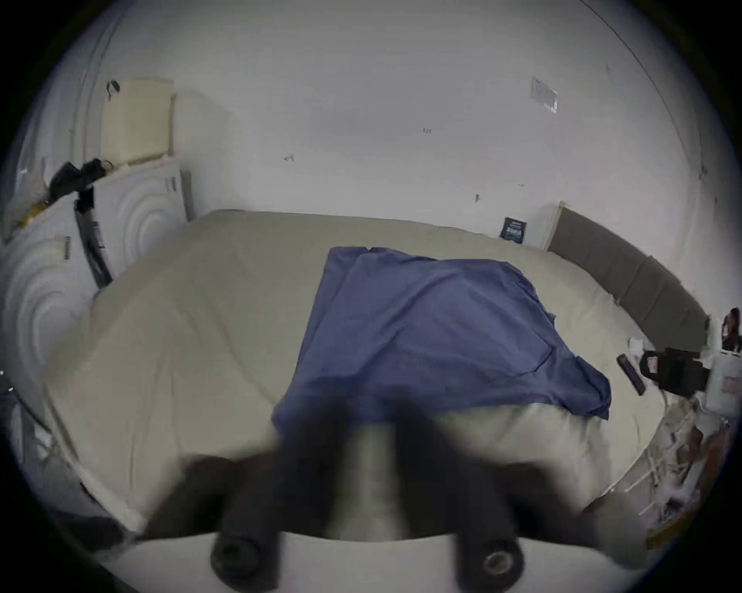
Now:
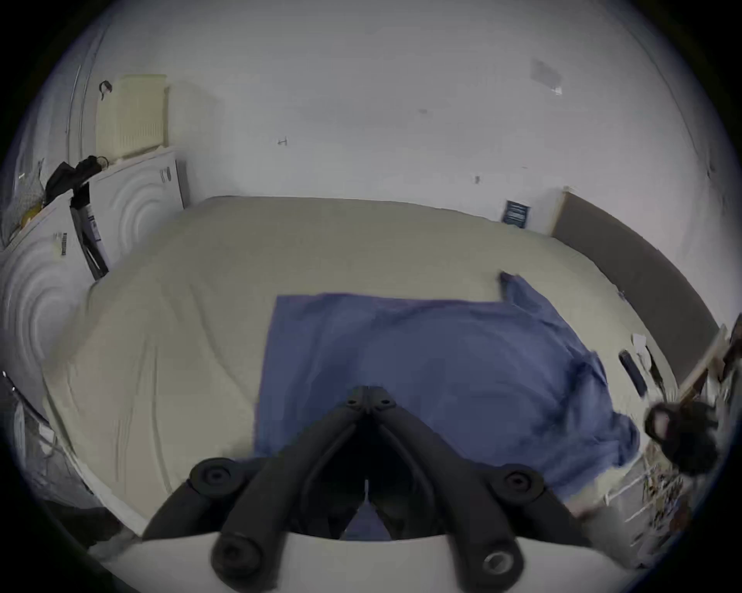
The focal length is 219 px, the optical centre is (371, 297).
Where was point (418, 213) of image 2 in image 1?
[421, 231]
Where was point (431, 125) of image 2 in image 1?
[432, 144]
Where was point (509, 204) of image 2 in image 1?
[507, 221]
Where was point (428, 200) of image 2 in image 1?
[429, 218]
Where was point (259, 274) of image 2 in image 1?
[275, 289]
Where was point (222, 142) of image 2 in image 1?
[228, 156]
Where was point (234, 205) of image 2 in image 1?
[240, 219]
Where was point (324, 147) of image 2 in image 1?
[329, 165]
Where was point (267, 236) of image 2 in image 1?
[279, 251]
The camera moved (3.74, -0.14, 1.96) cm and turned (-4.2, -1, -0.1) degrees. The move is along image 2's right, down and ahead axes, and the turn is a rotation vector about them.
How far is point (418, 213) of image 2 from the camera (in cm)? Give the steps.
Same point in image 1: (421, 231)
Lens distortion: small
Without the rotation = (421, 231) rotated by (4.2, 1, 0.1) degrees = (427, 213)
Parallax in x = 427 - 418 = 9 px, too small to triangulate
Estimated depth ~ 84.5 cm
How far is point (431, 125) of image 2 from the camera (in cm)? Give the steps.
Same point in image 1: (432, 144)
Lens distortion: too large to triangulate
Estimated depth ~ 77.7 cm
